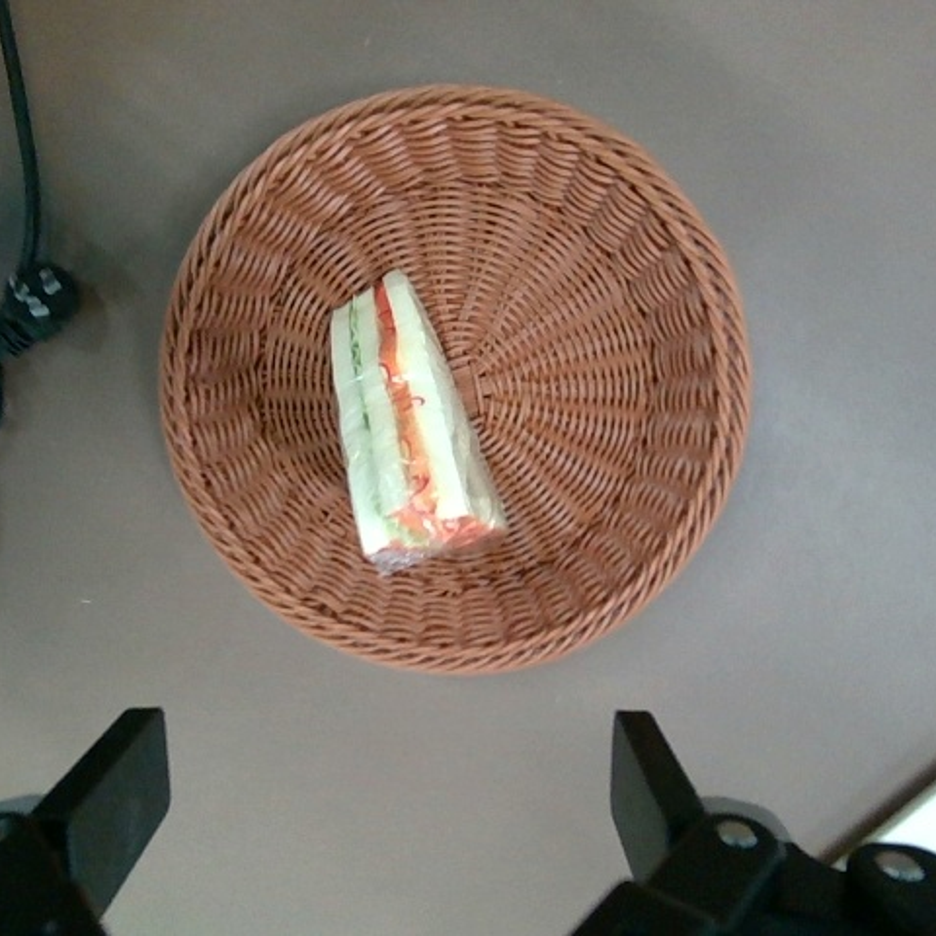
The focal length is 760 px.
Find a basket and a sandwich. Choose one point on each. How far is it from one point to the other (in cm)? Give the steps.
Basket: pixel (640, 254), depth ≈ 37.6 cm
Sandwich: pixel (408, 426), depth ≈ 33.3 cm
Gap across the image ≈ 14.4 cm
Depth gap = 37.6 - 33.3 = 4.3 cm
Straight-line distance = sqrt(gap across the image^2 + depth gap^2) = sqrt(14.4^2 + 4.3^2) = 15.0 cm
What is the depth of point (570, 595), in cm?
40.9
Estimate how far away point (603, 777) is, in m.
0.478
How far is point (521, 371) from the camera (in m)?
0.403
